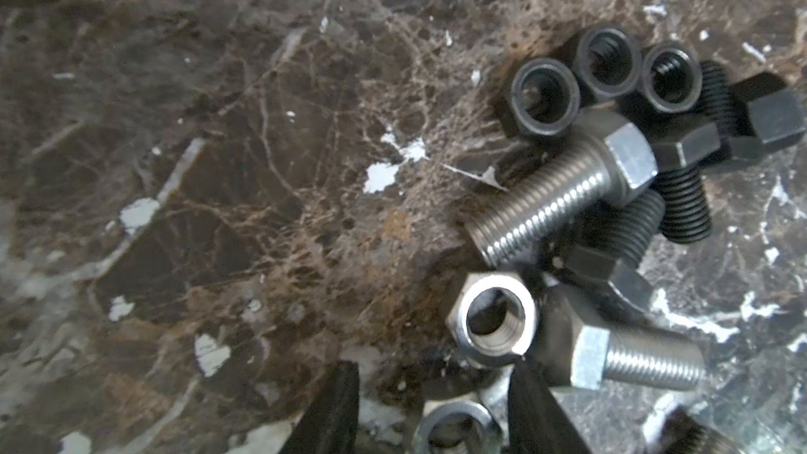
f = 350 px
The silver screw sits 5.8 centimeters from the gripper's fingertips.
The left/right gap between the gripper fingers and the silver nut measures 0.7 centimeters right.
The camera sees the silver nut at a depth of 10.0 centimeters.
